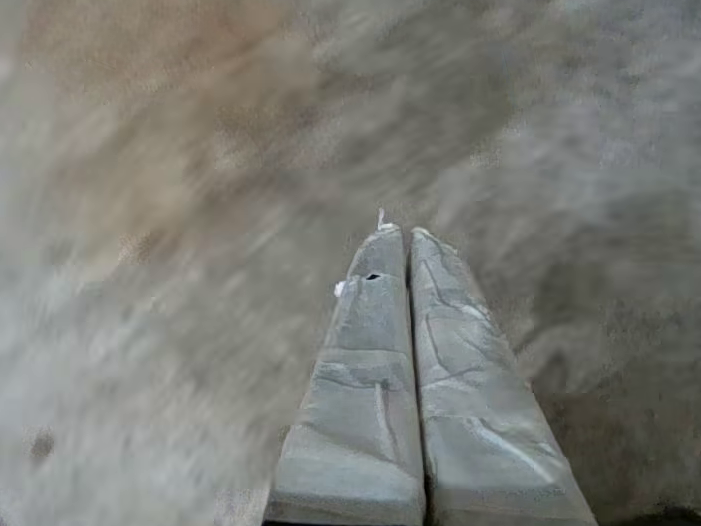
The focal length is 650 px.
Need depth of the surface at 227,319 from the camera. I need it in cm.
56.9 centimeters, roughly.
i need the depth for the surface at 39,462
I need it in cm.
That's 55.3 centimeters.
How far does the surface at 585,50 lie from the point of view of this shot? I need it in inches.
Approximately 23.8 inches.
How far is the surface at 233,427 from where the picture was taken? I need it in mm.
That's 562 millimeters.
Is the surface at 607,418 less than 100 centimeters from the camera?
yes
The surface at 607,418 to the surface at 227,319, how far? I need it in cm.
About 35.2 centimeters.
